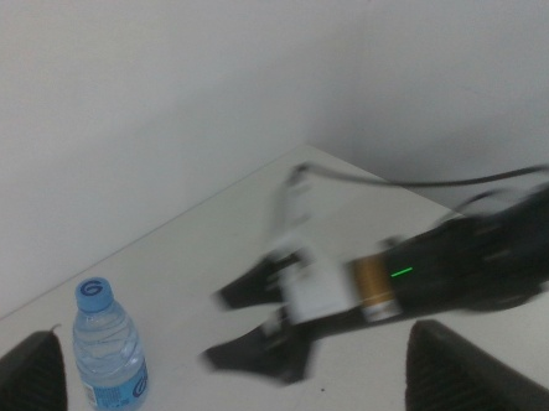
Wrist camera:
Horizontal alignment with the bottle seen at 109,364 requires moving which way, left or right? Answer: left
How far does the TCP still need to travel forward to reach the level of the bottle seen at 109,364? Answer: 326 mm
